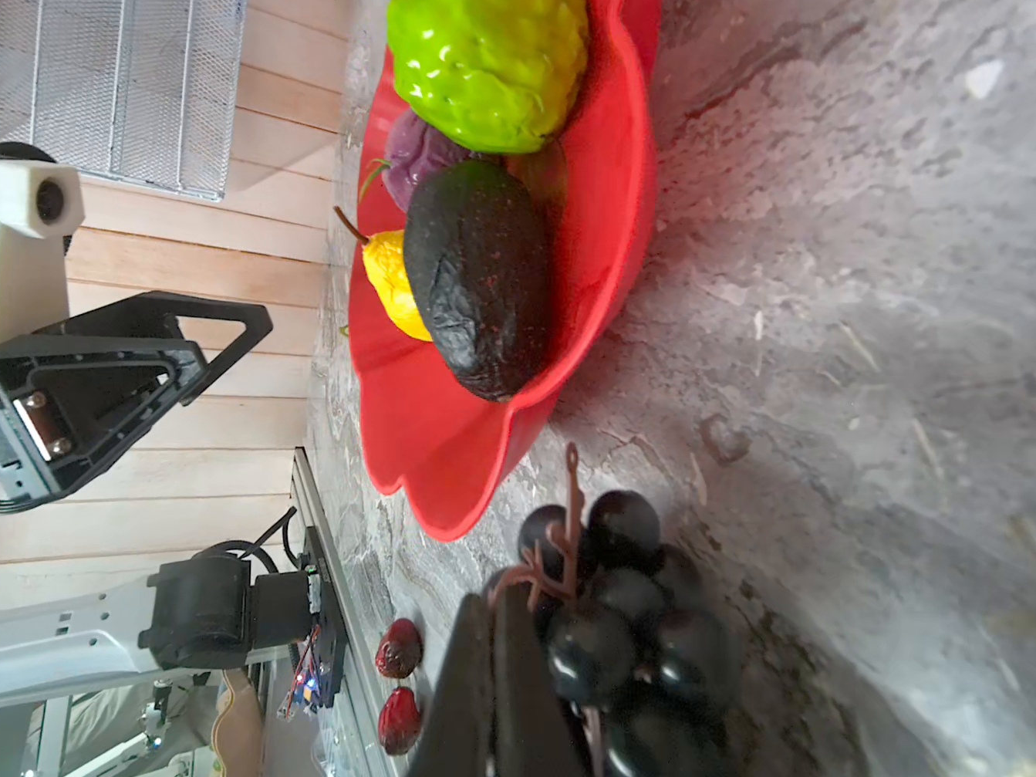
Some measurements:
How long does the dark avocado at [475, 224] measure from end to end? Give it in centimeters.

8.4 centimeters

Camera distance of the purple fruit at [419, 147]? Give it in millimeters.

234 millimeters

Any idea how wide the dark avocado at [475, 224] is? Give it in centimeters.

5.1 centimeters

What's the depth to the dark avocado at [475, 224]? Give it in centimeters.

18.4 centimeters

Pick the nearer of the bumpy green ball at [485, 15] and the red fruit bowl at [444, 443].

the bumpy green ball

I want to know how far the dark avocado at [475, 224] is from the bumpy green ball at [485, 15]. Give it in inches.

2.5 inches

